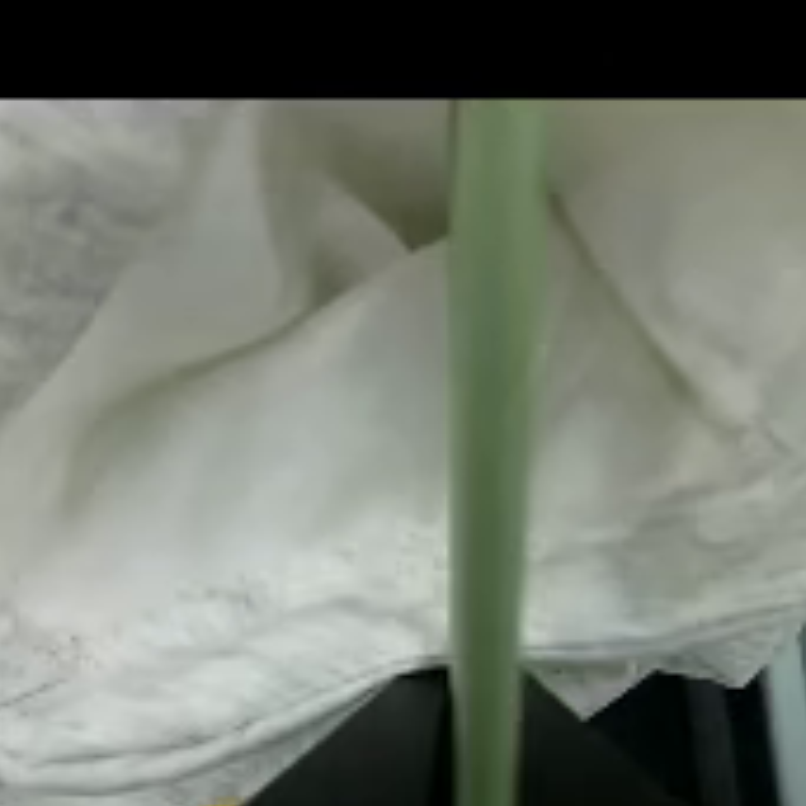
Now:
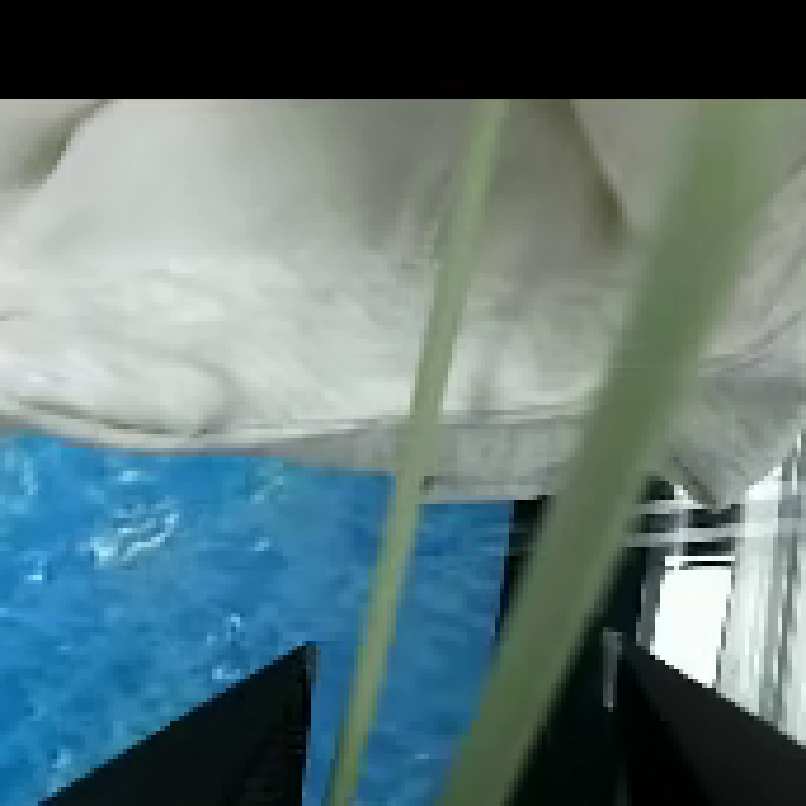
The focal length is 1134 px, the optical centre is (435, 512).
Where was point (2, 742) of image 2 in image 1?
out of view
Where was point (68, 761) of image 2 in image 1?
out of view
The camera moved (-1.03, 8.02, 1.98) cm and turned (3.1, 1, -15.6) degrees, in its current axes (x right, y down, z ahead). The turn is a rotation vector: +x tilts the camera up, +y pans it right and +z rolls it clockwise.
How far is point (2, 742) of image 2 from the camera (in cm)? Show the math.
In image 1: out of view, so can't triangulate
Estimated depth ≈ 25.0 cm
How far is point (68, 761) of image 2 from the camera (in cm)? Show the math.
In image 1: out of view, so can't triangulate
Estimated depth ≈ 25.4 cm
